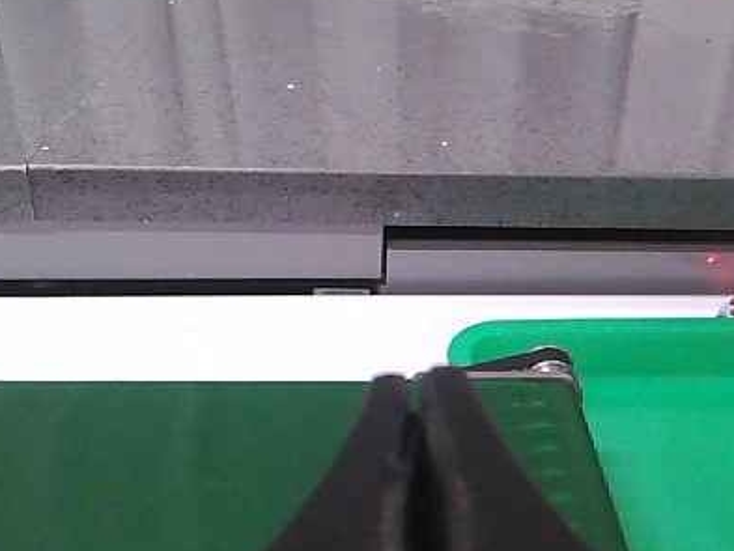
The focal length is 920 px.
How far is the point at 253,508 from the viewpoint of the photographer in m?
0.366

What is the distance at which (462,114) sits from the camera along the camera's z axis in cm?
67.4

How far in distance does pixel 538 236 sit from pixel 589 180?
0.193 feet

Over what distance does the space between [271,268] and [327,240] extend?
44 mm

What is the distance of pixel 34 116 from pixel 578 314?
0.398 meters

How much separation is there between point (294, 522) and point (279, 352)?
1.613ft

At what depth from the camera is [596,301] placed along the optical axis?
62.8cm

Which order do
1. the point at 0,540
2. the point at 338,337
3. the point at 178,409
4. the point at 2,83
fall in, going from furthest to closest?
the point at 2,83 > the point at 338,337 > the point at 178,409 > the point at 0,540

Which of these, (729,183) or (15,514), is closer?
(15,514)

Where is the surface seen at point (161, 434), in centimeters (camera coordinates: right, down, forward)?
(-8.6, 6.6, 40.2)

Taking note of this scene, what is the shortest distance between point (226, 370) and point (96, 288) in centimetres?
13.3

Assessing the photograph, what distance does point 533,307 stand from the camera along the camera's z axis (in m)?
0.620

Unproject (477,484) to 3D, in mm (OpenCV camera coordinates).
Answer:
(10, 19, 86)

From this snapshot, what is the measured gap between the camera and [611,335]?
1.775 ft

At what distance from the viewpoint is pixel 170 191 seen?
58.6 centimetres

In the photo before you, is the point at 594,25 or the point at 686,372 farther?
the point at 594,25

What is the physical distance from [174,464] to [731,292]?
0.423 m

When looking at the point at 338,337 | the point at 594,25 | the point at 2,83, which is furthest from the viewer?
the point at 594,25

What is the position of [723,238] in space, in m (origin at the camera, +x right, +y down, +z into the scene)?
(0.246, -0.025, 0.625)

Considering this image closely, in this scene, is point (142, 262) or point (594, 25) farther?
point (594, 25)

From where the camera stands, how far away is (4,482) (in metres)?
0.378

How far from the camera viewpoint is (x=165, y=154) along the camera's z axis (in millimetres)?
599

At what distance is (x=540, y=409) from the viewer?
0.415 m
